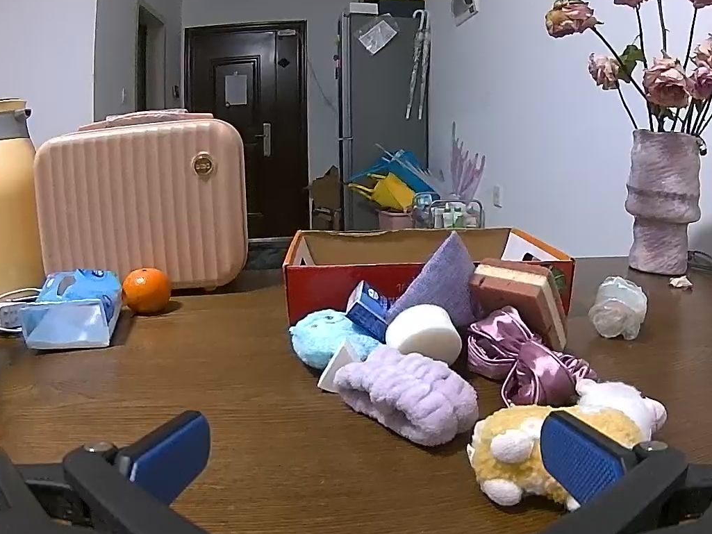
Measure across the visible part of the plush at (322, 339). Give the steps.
True size ~ 6.6 cm
Endpoints: (292, 346), (362, 330)
Apparent size = sqrt((362 - 292)**2 + (346 - 330)**2) = 72 px
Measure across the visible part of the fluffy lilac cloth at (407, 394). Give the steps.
True size ~ 5.7 cm
Endpoints: (389, 429), (427, 358)
Apparent size = sqrt((427 - 389)**2 + (429 - 358)**2) = 81 px
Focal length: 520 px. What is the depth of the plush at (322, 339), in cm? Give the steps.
Depth = focal length * true size / apparent size = 520 * 6.6 / 72 = 47.7 cm
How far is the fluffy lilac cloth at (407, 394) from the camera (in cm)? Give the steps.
Depth = focal length * true size / apparent size = 520 * 5.7 / 81 = 36.6 cm
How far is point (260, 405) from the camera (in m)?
0.403
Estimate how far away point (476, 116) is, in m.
2.351
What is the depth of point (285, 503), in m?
0.286
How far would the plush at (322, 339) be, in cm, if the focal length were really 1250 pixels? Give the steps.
Depth = focal length * true size / apparent size = 1250 * 6.6 / 72 = 114.6 cm
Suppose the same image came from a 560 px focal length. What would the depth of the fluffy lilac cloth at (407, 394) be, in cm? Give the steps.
Depth = focal length * true size / apparent size = 560 * 5.7 / 81 = 39.4 cm
